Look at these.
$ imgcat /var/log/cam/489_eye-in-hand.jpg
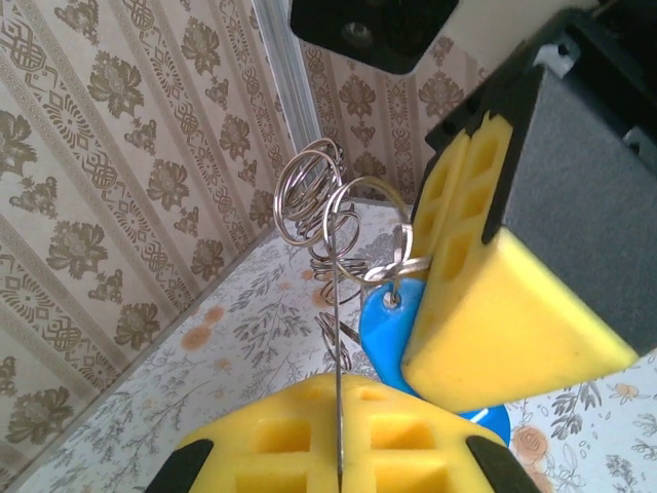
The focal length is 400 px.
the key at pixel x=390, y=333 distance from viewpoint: 8.7 centimeters
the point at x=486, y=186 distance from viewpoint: 8.1 centimeters
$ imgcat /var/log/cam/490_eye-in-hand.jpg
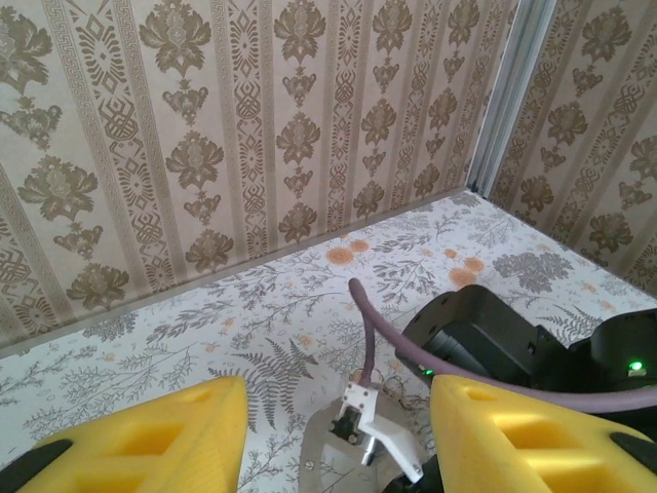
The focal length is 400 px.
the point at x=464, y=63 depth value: 64.6 centimeters
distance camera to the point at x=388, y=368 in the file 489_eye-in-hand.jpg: 8.6 centimeters
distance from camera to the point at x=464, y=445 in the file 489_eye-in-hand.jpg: 6.1 centimeters
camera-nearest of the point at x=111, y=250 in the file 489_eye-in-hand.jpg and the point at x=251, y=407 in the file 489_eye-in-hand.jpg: the point at x=251, y=407 in the file 489_eye-in-hand.jpg
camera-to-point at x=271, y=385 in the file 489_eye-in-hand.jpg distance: 45.0 centimeters
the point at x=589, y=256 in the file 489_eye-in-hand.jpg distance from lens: 7.1 centimeters
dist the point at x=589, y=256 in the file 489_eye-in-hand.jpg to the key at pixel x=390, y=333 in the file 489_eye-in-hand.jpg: 4.1 centimeters
